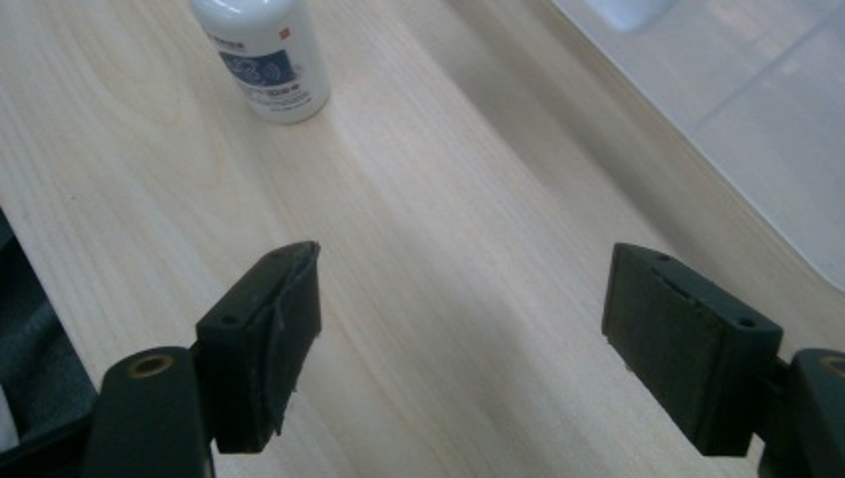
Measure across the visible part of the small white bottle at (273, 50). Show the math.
Physical size ≈ 2.6 cm
Edges: (228, 66), (313, 38)
Size in the image = √((313 − 228)² + (66 − 38)²) = 89 px
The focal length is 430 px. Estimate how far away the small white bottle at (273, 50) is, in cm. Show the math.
Distance = focal length × physical size ÷ size in the image = 430 × 2.6 ÷ 89 = 12.6 cm
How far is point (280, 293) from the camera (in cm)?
7.6
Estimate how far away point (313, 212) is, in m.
0.15
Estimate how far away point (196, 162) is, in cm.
15.2
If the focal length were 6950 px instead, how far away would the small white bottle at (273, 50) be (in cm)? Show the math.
Distance = focal length × physical size ÷ size in the image = 6950 × 2.6 ÷ 89 = 203.0 cm
